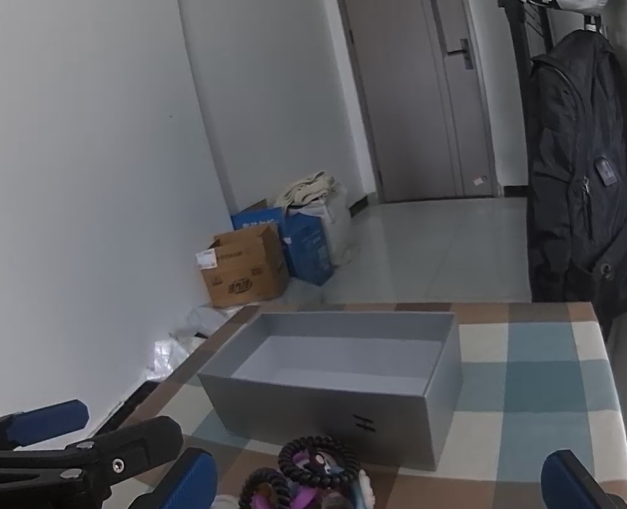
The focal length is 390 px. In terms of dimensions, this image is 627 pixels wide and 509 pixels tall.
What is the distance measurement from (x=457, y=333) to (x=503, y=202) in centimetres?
229.3

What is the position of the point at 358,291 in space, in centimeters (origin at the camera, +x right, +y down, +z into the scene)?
(17.4, 14.4, 149.6)

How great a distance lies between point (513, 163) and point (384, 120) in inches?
35.52

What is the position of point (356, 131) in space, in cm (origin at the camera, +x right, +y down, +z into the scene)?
(26.8, -87.2, 263.8)

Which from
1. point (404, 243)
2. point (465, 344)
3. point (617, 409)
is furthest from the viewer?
point (404, 243)

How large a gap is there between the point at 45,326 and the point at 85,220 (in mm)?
323

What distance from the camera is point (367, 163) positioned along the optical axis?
2712 millimetres

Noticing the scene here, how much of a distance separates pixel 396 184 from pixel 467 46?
110.3 cm

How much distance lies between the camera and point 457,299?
4.109ft

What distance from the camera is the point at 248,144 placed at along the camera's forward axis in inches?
67.23

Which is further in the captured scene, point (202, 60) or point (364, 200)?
point (364, 200)

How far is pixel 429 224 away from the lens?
2.092 m

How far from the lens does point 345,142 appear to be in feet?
8.400

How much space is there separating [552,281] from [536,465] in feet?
1.277

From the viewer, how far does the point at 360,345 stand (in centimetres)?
31.6

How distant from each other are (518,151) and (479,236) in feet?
2.915

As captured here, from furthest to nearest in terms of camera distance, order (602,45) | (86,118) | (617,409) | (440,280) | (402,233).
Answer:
(402,233) → (440,280) → (86,118) → (602,45) → (617,409)

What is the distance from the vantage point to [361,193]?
2748 millimetres

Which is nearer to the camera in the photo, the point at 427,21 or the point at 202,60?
the point at 202,60

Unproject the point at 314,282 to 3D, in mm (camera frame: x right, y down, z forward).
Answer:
(4, 113, 1592)

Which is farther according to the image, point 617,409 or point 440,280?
point 440,280

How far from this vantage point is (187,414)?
13.31 inches

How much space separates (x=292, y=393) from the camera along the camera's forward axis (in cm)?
23.6
